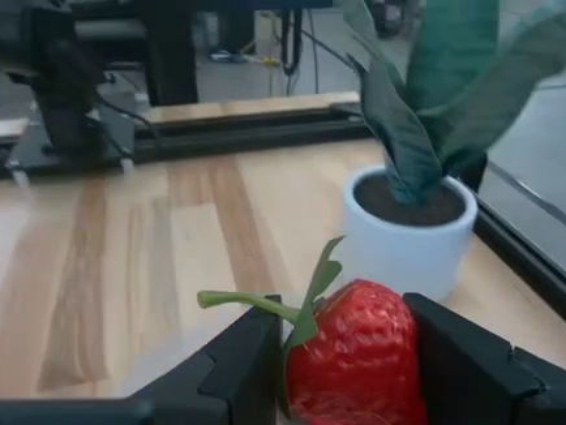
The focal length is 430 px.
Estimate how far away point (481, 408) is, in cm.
6.7
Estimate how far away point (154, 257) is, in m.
0.353
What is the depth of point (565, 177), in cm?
230.9
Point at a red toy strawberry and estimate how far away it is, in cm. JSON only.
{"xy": [351, 378], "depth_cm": 8.5}
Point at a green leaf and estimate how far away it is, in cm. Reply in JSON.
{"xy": [549, 39], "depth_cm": 16.1}
